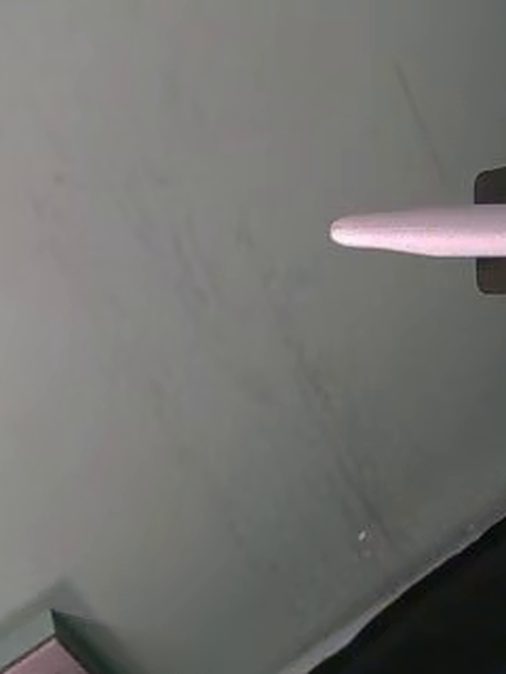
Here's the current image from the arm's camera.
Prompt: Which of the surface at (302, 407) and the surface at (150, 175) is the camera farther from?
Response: the surface at (302, 407)

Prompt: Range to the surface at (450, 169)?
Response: 773 mm

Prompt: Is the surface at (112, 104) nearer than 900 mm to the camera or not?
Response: yes

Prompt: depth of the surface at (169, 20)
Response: 629 mm

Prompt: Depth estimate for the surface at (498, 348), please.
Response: 876 mm

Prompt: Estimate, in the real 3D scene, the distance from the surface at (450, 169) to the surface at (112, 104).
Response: 322 mm

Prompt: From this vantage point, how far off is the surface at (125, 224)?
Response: 680 mm

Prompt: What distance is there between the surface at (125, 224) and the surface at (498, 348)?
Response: 421 mm

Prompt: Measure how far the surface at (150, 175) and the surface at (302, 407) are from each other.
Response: 279 mm

